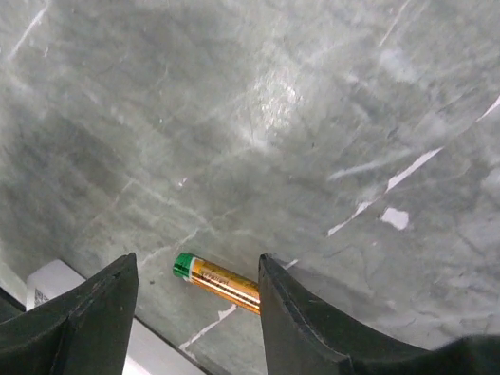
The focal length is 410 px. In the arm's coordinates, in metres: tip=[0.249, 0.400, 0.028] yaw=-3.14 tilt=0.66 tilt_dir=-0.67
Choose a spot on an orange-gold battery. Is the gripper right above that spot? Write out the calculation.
Orange-gold battery: pixel (217, 278)
Spot straight below the gripper: (217, 247)
Offset right in the picture ≈ 0.002 m
Offset up in the picture ≈ -0.013 m
Picture right, in the arm's axes = (cos(yaw), sin(yaw)) = (cos(-3.14), sin(-3.14)) = (-1.000, -0.002)
Picture up, in the arm's axes = (-sin(yaw), cos(yaw)) = (0.002, -1.000)
Move = offset right × picture right + offset up × picture up = 0.002 × (-1.000, -0.002) + (-0.013) × (0.002, -1.000) = (-0.002, 0.013) m
New position = tip + move = (0.249, 0.400) + (-0.002, 0.013) = (0.247, 0.413) m
Distance to move = √((-0.002)² + 0.013²) = 0.013 m
Lined up (within 0.02 m)? 0.013 < 0.02, so yes
